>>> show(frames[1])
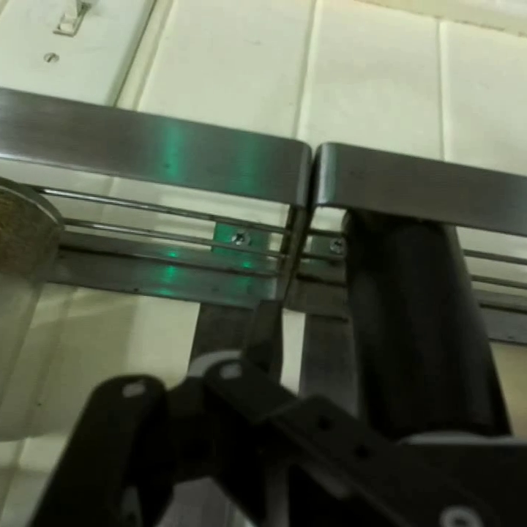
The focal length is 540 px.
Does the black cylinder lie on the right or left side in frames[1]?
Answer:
right
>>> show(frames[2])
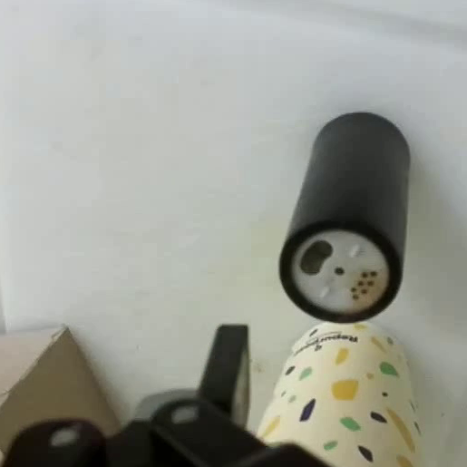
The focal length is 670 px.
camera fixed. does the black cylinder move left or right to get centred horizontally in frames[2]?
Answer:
left
